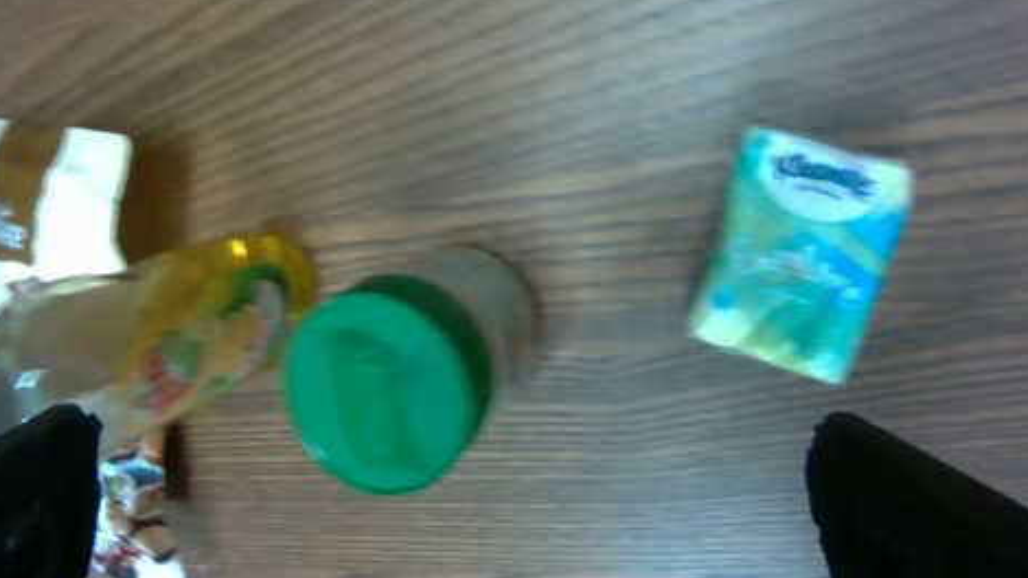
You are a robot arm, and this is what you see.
**Question:** Let me know whether the jar at (406, 351) exceeds 8.6 centimeters in width.
**Answer:** no

**Question:** Determine the length of the teal packet at (820, 198). Measure in centimeters. Digits only.
**Answer:** 7.1

**Question:** What size is the jar at (406, 351) along its longest edge? Measure in centimeters. Digits only.
**Answer:** 9.6

